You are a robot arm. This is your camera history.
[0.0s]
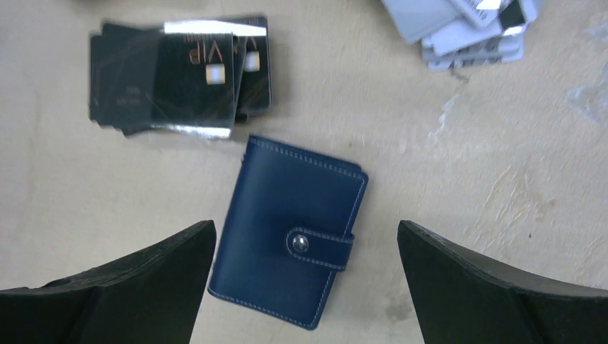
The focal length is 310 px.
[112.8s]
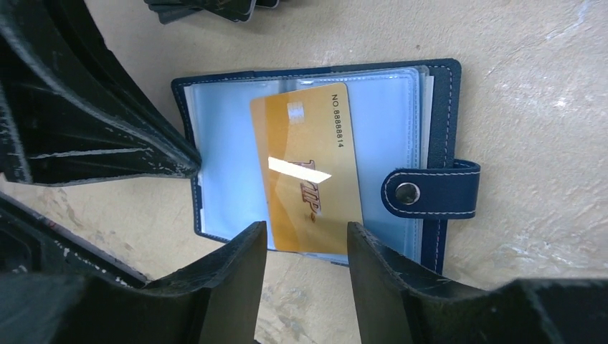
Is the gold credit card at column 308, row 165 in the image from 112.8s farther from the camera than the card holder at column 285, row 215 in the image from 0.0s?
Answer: No
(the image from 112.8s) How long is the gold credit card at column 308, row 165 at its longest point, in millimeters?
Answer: 86 mm
